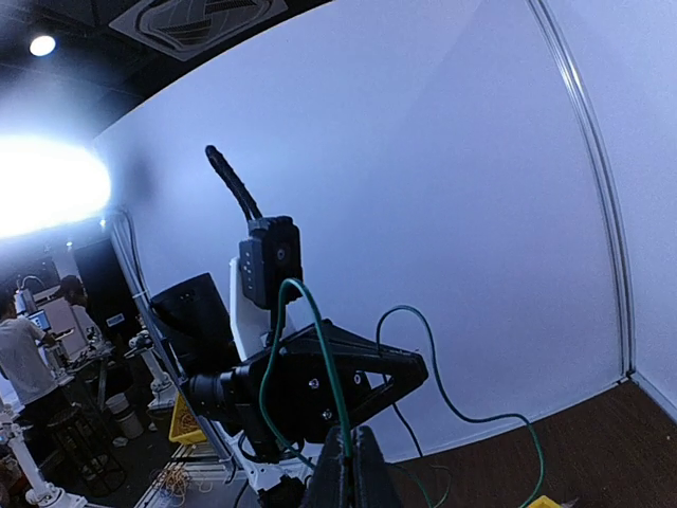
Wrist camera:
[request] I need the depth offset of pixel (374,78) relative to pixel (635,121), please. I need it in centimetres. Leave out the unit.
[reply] 18.2
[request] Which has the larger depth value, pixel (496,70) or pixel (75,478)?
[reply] pixel (75,478)
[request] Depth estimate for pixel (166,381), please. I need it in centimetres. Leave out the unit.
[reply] 129.8
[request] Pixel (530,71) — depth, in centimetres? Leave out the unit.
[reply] 55.8
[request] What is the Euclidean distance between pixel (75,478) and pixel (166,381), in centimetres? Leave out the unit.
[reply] 226.3
